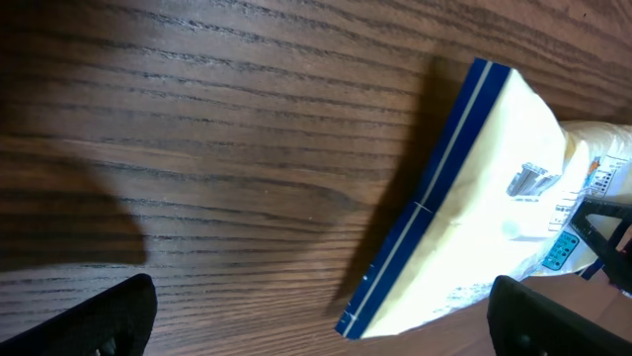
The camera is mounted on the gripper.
hand-frame displacement to the glossy plastic liner pack at (x=508, y=178) ... 0.08 m right, 0.02 m up and 0.05 m forward
